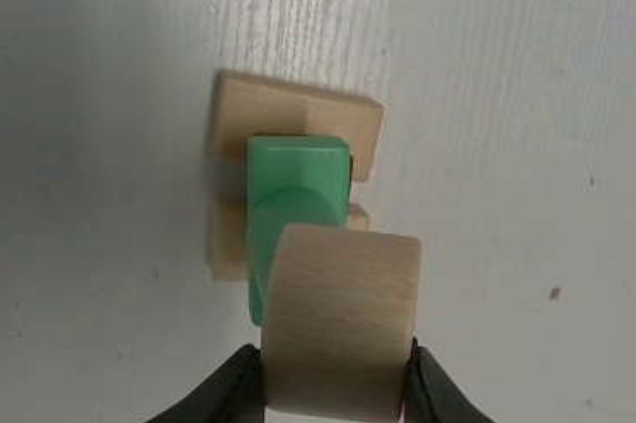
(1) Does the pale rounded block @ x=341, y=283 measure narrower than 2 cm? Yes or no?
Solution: no
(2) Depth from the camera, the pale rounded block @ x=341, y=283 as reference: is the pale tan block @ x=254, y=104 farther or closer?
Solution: farther
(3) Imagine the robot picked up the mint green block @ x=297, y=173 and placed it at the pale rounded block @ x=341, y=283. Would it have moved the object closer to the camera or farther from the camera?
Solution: closer
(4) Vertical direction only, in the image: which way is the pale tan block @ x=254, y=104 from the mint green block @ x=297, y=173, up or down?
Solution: up
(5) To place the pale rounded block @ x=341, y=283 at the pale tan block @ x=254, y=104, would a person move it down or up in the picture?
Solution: up
